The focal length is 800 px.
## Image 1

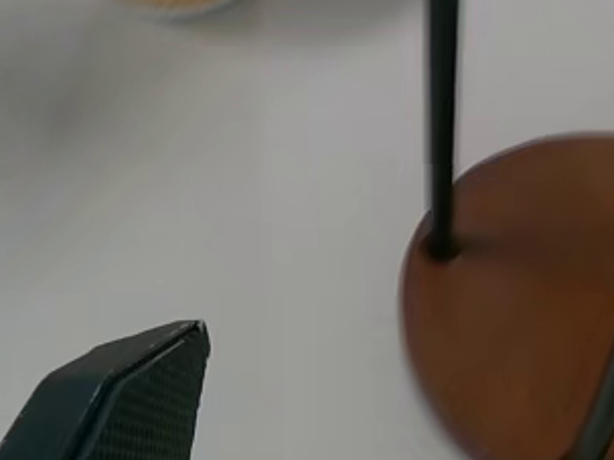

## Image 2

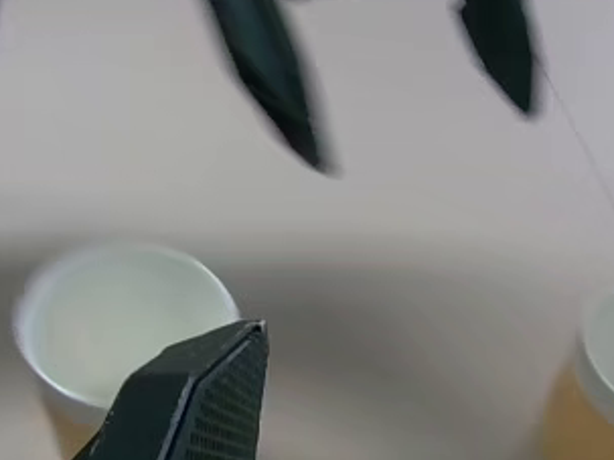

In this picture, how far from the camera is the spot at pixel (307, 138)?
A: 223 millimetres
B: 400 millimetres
A: 223 millimetres

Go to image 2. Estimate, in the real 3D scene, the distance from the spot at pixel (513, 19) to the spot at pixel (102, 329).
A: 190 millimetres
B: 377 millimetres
A: 190 millimetres

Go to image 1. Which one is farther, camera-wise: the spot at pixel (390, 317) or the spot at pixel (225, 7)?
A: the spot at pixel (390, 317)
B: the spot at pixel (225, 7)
B: the spot at pixel (225, 7)

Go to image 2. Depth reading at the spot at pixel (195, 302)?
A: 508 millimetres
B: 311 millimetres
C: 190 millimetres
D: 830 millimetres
B: 311 millimetres

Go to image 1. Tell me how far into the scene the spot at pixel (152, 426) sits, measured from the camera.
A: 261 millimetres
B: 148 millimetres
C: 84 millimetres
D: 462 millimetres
C: 84 millimetres

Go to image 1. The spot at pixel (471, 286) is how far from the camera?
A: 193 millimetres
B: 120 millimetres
A: 193 millimetres

